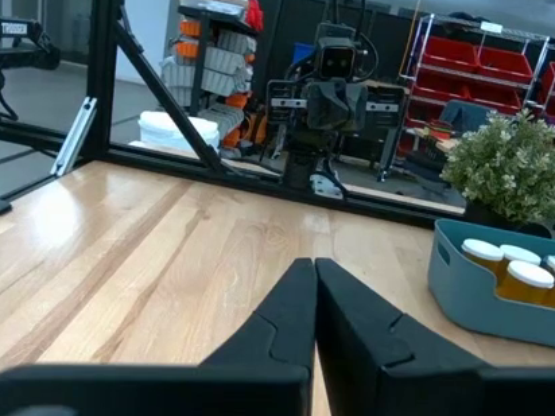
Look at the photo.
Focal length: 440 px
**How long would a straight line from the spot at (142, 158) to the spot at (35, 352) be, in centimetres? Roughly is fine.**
49

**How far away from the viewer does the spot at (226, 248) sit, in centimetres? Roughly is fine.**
54

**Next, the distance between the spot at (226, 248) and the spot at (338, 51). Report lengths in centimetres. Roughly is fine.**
30

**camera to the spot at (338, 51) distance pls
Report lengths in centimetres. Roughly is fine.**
58

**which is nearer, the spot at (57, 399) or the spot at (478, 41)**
spot at (57, 399)

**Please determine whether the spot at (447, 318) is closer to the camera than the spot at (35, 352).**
No

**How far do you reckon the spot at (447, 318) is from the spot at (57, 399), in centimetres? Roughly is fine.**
50

